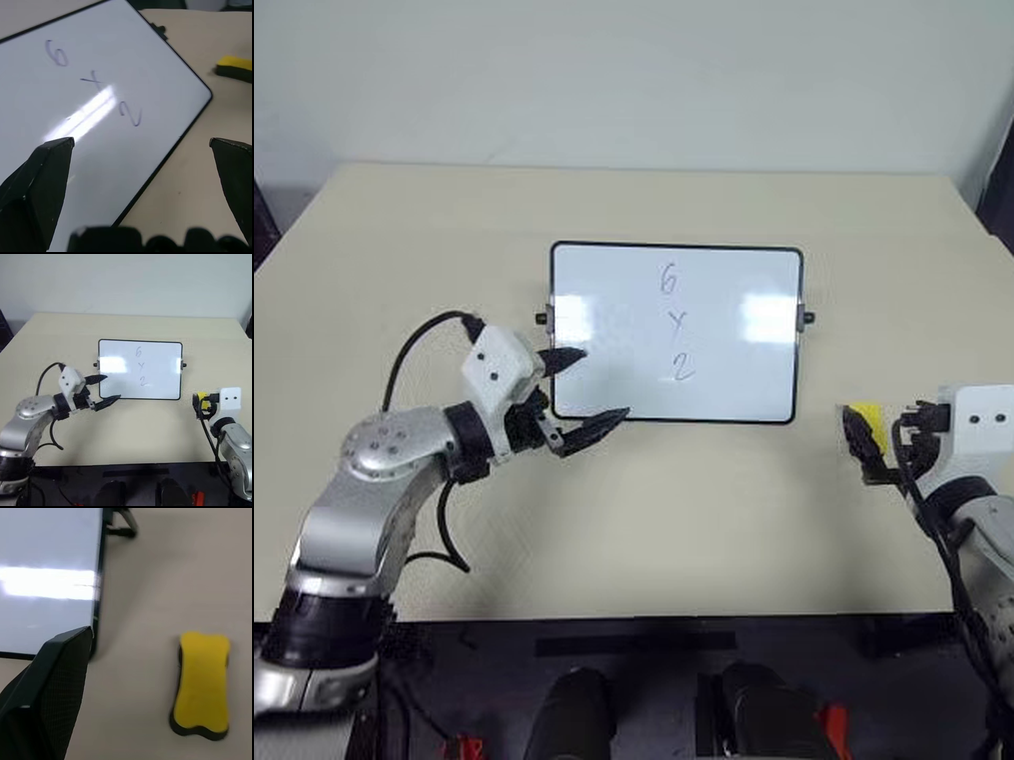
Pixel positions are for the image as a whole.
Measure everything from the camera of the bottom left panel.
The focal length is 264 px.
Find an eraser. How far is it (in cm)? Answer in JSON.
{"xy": [202, 682], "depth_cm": 18.0}
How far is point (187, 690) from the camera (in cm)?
17.7
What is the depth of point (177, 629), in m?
0.221
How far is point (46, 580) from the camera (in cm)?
20.8
